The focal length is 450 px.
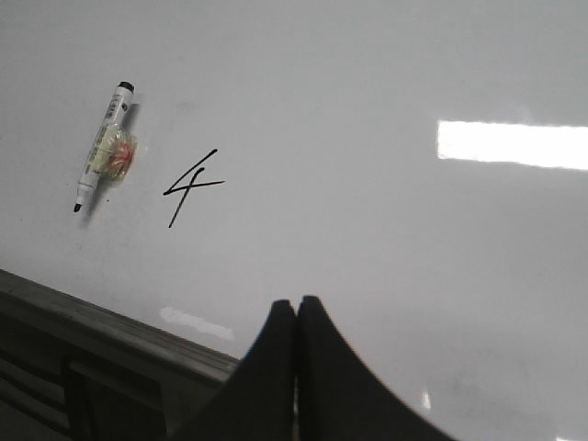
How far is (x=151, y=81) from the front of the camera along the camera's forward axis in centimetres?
45.9

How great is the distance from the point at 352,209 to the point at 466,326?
0.110m

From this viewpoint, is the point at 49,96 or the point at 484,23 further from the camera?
the point at 49,96

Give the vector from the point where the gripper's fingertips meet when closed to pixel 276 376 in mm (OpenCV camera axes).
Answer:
(-4, -3, -39)

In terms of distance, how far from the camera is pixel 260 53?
416 millimetres

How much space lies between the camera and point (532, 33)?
0.324 m

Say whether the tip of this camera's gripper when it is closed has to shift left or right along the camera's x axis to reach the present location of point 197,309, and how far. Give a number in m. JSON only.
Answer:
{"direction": "left", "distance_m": 0.079}

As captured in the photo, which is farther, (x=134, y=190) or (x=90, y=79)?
(x=90, y=79)

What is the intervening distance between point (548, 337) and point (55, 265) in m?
0.403

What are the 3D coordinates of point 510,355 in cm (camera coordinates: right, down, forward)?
(12.2, 8.3, 26.1)

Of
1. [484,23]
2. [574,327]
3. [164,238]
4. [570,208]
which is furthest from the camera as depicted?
[164,238]

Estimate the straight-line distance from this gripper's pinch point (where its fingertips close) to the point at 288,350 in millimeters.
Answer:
31

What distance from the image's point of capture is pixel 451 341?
0.903ft

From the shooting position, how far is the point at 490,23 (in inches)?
13.35

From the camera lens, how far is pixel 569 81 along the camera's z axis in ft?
0.991

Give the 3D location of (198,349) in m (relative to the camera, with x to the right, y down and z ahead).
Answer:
(-0.073, 0.103, 0.335)

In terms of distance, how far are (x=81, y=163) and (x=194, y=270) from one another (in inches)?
7.49

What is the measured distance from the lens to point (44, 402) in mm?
542

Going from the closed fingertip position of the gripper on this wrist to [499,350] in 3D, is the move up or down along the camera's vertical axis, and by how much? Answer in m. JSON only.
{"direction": "down", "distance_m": 0.049}

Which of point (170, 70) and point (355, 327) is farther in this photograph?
point (170, 70)

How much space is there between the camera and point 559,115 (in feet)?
0.974

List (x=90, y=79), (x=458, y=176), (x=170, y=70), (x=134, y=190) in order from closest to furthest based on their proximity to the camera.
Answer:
(x=458, y=176)
(x=134, y=190)
(x=170, y=70)
(x=90, y=79)

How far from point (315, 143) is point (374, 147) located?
0.049 metres

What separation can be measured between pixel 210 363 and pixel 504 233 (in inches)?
8.61

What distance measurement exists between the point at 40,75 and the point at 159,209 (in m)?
0.273

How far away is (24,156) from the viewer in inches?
19.51

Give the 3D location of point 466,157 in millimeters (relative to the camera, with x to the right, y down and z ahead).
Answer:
(116, -37, 310)
